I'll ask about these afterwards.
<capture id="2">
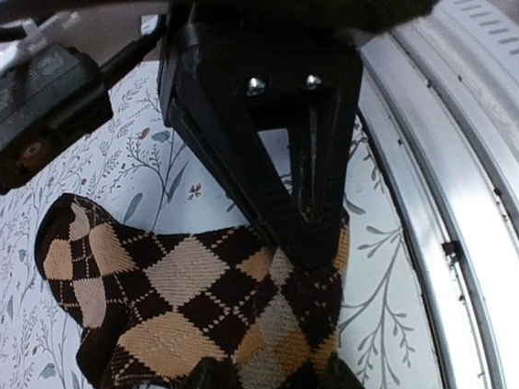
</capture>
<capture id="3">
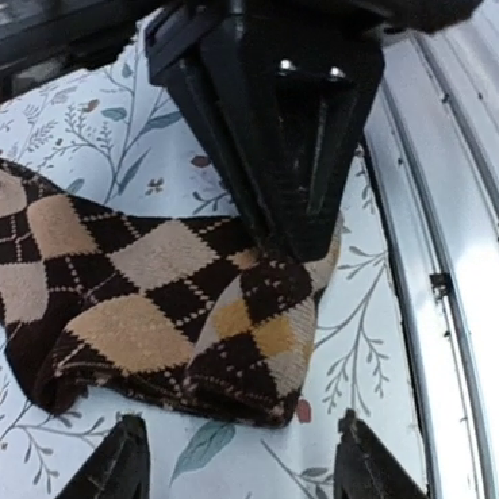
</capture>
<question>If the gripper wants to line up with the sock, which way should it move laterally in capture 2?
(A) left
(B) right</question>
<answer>A</answer>
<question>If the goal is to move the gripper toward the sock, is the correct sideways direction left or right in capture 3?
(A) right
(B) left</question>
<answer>B</answer>
